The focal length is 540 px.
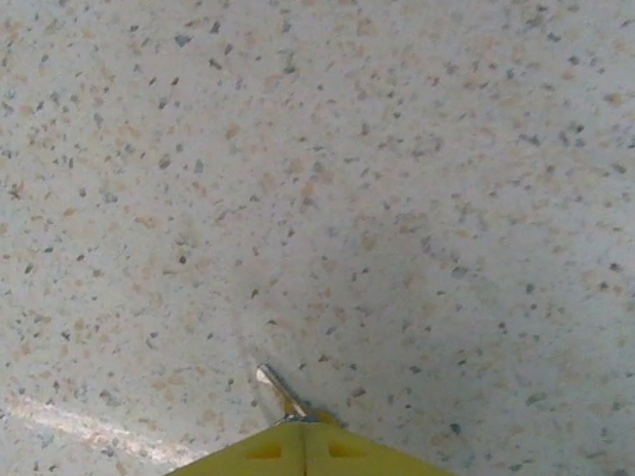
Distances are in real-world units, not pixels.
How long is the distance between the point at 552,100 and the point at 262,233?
82mm

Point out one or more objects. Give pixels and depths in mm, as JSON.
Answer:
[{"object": "key", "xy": [284, 395], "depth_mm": 142}]

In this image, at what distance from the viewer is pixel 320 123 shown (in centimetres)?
14.6

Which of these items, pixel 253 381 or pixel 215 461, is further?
pixel 253 381

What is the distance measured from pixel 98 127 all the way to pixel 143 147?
0.015 m

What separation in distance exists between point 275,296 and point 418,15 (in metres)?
0.083

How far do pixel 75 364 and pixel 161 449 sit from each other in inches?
1.33

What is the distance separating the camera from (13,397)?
0.150 m

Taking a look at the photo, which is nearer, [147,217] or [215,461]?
[215,461]

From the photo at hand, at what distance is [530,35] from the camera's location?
142mm

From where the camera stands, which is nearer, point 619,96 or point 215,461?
point 215,461

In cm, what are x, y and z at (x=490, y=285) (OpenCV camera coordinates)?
(4.4, 1.2, 13.9)

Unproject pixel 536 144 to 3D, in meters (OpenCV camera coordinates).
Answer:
(0.056, -0.024, 0.140)

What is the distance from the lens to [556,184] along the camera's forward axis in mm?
139

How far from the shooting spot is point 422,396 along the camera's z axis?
0.458 ft

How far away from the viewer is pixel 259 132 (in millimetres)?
147

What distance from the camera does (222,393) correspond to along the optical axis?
0.474 ft

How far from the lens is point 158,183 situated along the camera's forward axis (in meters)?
0.149
